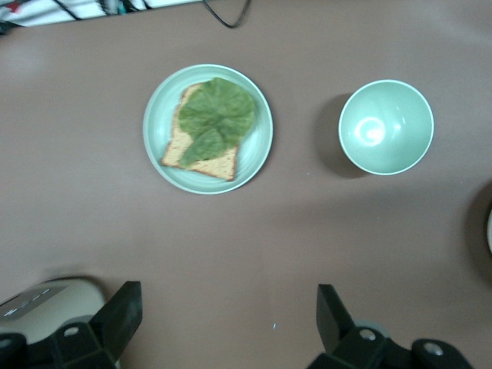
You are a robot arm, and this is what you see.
(1) Exercise: find the lateral displacement from the fingertips to the green bowl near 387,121. Roughly is fine.
Solution: 9 inches right.
(2) Operator check: the bread plate near 255,146 left or right of TCP?
Solution: Right.
(3) find the forward offset of the bread plate near 255,146 from the fingertips along the gripper's axis
Roughly is fine.
Solution: 12 inches.
(4) in the cam frame, jaws up or down toward the green bowl
Solution: Up.
(5) Distance from the jaw tips to the green bowl along the approach axis? Roughly is fine.
Solution: 12 inches.
(6) In the gripper's camera frame: up or down to point at the bread plate near 255,146?
Solution: Up.
